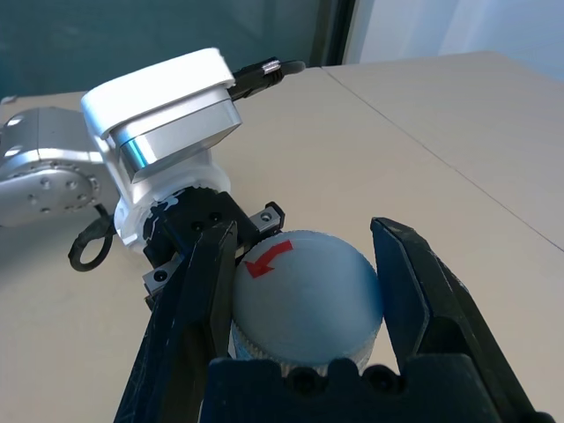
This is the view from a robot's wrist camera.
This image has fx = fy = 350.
[INFO] estimated depth of the cap at x=305, y=295: 0.110 metres
[INFO] depth of pixel x=15, y=347: 0.298 metres
[INFO] pixel x=79, y=295 ↔ the cap at x=305, y=295 distance: 0.310 metres
[INFO] straight-line distance pixel x=560, y=178 to pixel x=263, y=315: 0.647 metres
[INFO] depth reading for pixel x=263, y=315: 0.108 metres
[INFO] true distance pixel x=15, y=347 to pixel x=491, y=359: 0.361 metres
[INFO] pixel x=79, y=295 depth estimate: 0.340 metres
